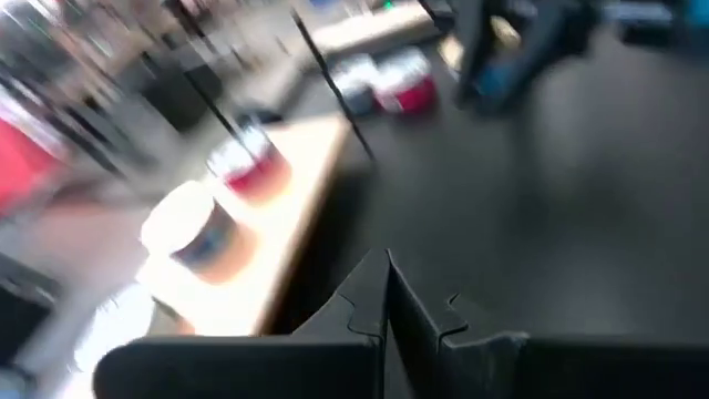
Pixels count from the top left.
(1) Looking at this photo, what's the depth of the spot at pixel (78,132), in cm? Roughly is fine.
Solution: 326 centimeters.
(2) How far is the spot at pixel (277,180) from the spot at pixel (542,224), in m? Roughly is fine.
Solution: 0.30 meters.
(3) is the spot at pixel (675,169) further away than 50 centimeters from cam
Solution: No.
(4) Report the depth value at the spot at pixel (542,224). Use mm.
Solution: 298 millimeters.
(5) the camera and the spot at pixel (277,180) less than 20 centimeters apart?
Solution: No.
